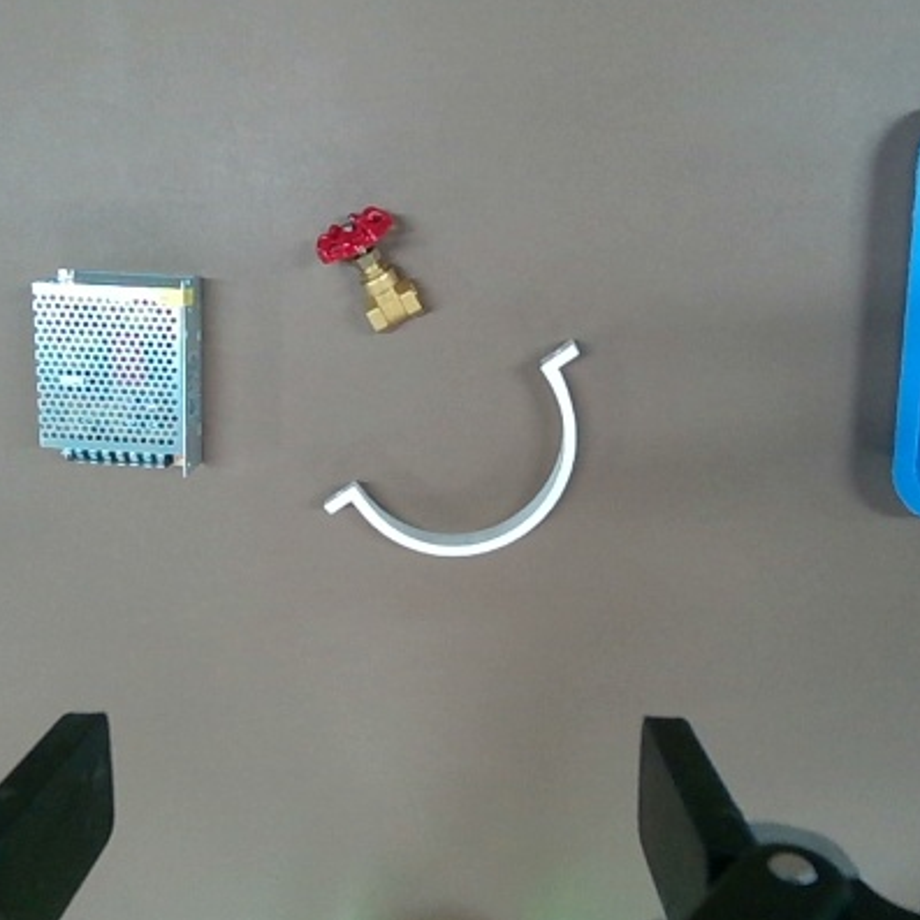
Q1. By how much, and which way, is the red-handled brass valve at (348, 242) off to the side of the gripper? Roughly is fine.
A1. 4 cm left

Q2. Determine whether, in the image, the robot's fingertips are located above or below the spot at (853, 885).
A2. above

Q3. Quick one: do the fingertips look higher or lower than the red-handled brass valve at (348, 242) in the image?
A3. lower

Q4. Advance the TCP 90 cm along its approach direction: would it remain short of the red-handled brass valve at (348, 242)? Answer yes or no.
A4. no

